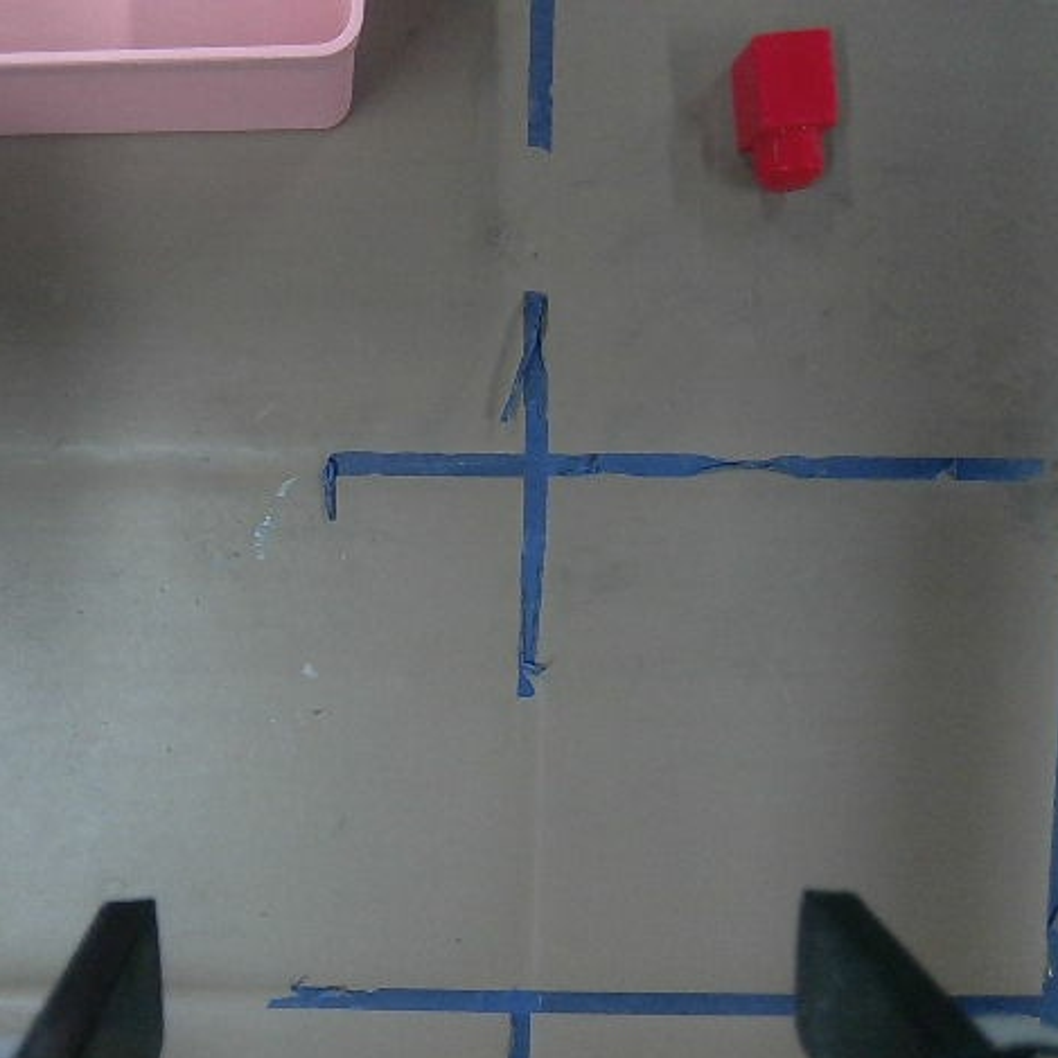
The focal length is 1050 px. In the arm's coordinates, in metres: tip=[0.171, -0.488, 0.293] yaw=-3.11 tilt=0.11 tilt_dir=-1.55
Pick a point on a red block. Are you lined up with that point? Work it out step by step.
Red block: pixel (783, 100)
Spot straight below the gripper: (429, 678)
Error right in the image ≈ 0.142 m
Error up in the image ≈ 0.231 m
Image right, in the arm's axes = (cos(yaw), sin(yaw)) = (cos(-3.11), sin(-3.11)) = (-1.000, -0.032)
Image up, in the arm's axes = (-sin(yaw), cos(yaw)) = (0.032, -1.000)
Move = error right × image right + error up × image up = 0.142 × (-1.000, -0.032) + 0.231 × (0.032, -1.000) = (-0.135, -0.236) m
Target = tip + move = (0.171, -0.488) + (-0.135, -0.236) = (0.036, -0.724) m
Distance to move = √((-0.135)² + (-0.236)²) = 0.272 m
Lined up (within 0.02 m)? 0.272 ≥ 0.02, so no
